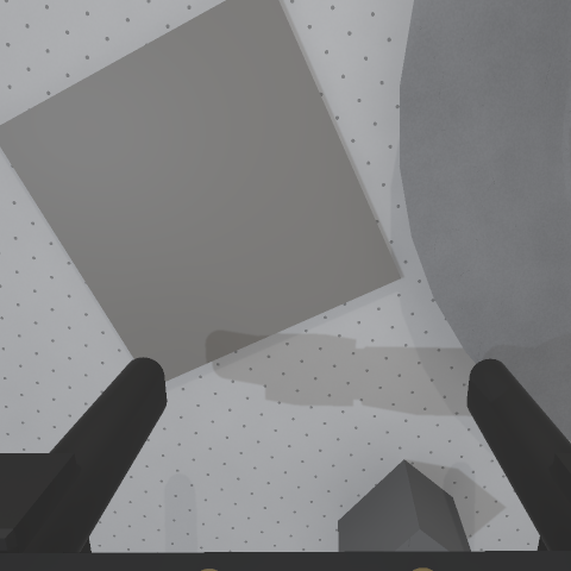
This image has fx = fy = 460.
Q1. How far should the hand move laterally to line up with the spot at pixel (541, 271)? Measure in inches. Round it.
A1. About 3 inches right, I think.

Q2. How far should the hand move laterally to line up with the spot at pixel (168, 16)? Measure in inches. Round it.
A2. About 2 inches left, I think.

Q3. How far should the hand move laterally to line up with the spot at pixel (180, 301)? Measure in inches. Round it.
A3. About 2 inches left, I think.

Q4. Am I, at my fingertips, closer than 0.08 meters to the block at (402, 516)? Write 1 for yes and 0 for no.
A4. 1

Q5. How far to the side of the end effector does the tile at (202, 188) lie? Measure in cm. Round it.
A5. About 4 centimeters left, I think.

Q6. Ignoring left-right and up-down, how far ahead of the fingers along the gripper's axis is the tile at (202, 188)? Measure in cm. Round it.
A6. About 3 centimeters along the axis.

